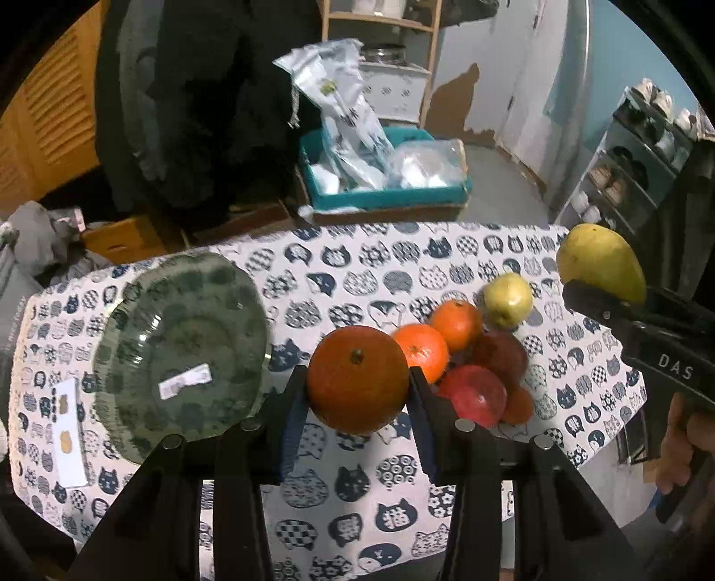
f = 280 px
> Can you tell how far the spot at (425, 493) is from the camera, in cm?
That's 21.3 cm.
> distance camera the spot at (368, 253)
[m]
Maybe 0.366 m.
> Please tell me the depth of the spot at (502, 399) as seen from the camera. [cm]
21.9 cm or so.
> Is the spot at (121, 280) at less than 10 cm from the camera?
No
